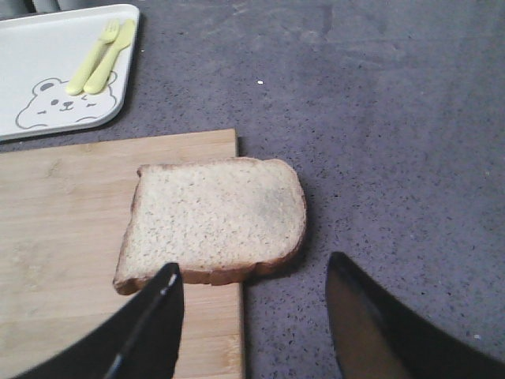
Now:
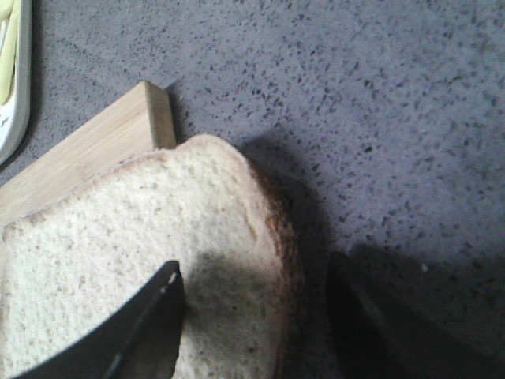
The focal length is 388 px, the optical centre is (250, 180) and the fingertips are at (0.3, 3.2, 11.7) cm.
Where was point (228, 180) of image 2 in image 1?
[286, 179]
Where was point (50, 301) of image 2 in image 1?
[174, 204]
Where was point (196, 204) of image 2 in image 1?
[269, 184]
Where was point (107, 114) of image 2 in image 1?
[203, 135]
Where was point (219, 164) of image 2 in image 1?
[283, 172]
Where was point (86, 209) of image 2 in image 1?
[205, 171]
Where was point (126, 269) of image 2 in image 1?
[228, 199]
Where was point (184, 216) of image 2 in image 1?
[262, 187]
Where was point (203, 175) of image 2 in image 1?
[275, 174]
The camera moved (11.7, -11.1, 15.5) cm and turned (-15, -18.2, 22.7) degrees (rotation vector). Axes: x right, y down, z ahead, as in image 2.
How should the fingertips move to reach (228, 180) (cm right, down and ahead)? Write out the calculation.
Same point in image 1: (286, 179)
Lens distortion: small
Corrected for the turn = (286, 179) rotated by (15, 18.2, -22.7) degrees = (395, 30)
Shift in x = 395 - 228 = 167 px
Pixels from centre = 395 - 250 = 145 px
Depth = (focal length * move right - pixels from centre * move ahead) / shift = (388 * 11.7 - 145 * 15.5) / 167 = (4539.6 - 2247.5) / 167 = 2292.1 / 167 = 13.7 cm
Right of the camera = (x - centre x) * depth / focal length = (228 - 250) * 13.7 / 388 = -0.8 cm
Down from the camera = (y - centre y) * depth / focal length = (180 - 180) * 13.7 / 388 = 0.0 cm
Offset = (right, down, depth) - fingertips = (-0.8, 0.0, 13.7) - (0.3, 3.2, 11.7) = (-1.1, -3.2, 2.0) cm
Is that point where the fingertips would close? no
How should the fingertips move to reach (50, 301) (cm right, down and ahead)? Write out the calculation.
Same point in image 1: (174, 204)
Lens distortion: small
Corrected for the turn = (174, 204) rotated by (15, 18.2, -22.7) degrees = (291, 107)
Shift in x = 291 - 50 = 241 px
Pixels from centre = 291 - 250 = 41 px
Depth = (focal length * move right - pixels from centre * move ahead) / shift = (388 * 11.7 - 41 * 15.5) / 241 = (4539.6 - 635.5) / 241 = 3904.1 / 241 = 16.2 cm
Right of the camera = (x - centre x) * depth / focal length = (50 - 250) * 16.2 / 388 = -8.4 cm
Down from the camera = (y - centre y) * depth / focal length = (301 - 180) * 16.2 / 388 = 5.1 cm
Offset = (right, down, depth) - fingertips = (-8.4, 5.1, 16.2) - (0.3, 3.2, 11.7) = (-8.7, 1.9, 4.5) cm
Is that point where the fingertips would close? no
